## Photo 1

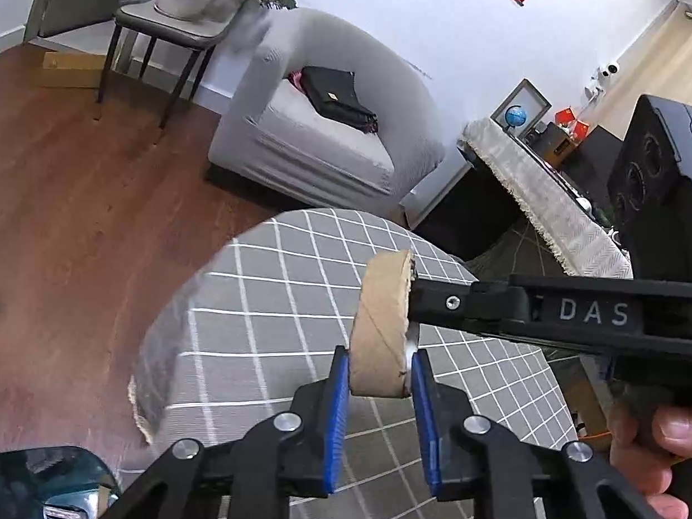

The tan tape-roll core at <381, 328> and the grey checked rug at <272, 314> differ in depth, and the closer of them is the tan tape-roll core.
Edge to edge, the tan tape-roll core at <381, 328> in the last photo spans 0.7 inches.
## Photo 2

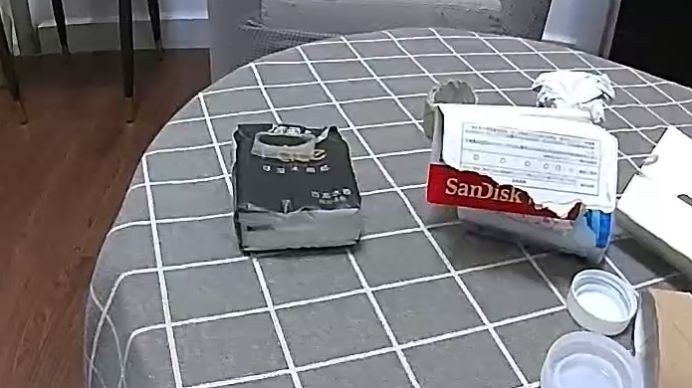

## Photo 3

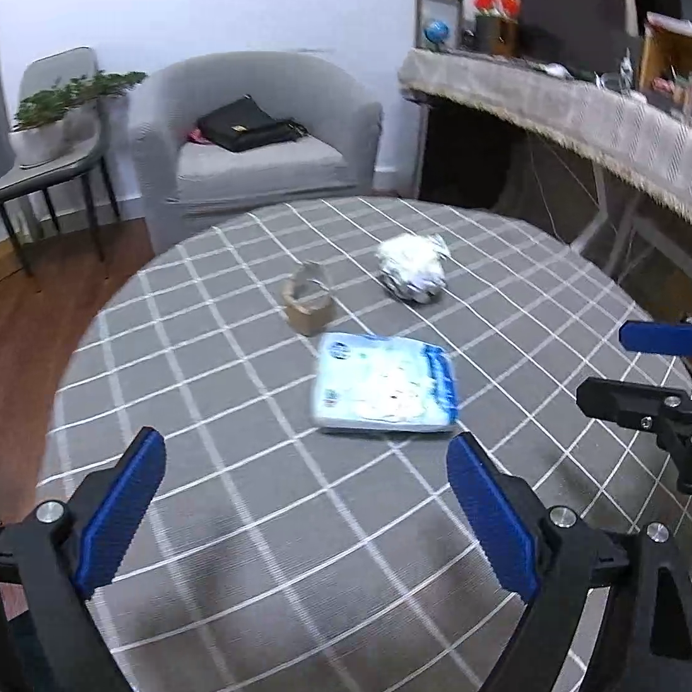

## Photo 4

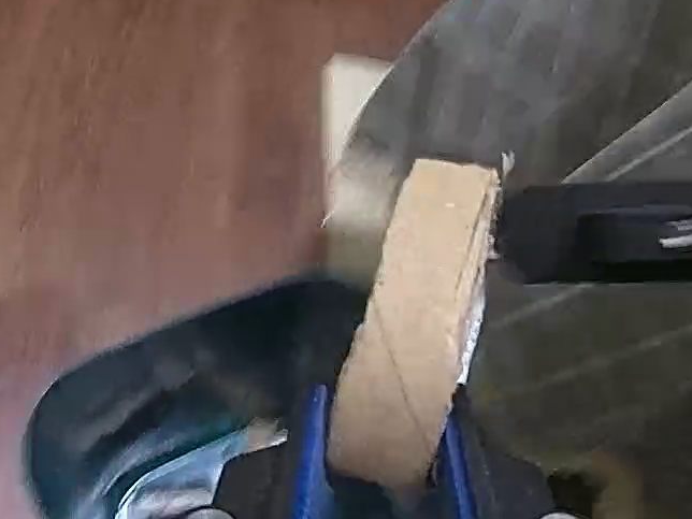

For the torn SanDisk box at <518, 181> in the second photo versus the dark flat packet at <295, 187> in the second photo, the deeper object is the dark flat packet.
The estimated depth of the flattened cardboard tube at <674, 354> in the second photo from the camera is 7.1 inches.
